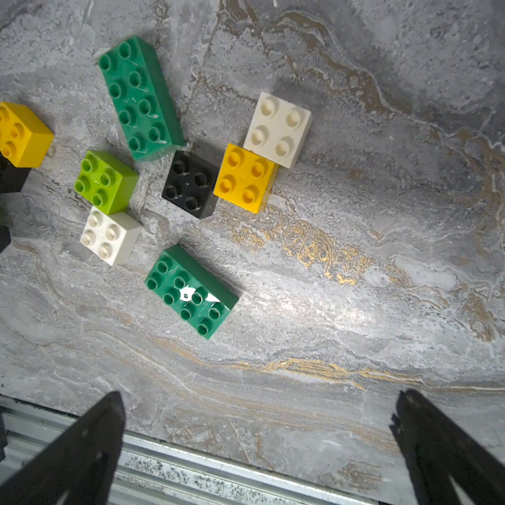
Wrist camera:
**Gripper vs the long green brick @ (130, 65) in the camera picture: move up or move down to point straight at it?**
up

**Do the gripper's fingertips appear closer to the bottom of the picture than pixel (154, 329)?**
yes

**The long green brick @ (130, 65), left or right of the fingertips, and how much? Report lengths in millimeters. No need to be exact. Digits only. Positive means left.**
88

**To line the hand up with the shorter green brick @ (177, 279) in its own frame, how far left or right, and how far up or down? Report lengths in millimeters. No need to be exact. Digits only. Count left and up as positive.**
(65, -23)

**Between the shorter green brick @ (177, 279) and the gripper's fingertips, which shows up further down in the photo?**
the gripper's fingertips

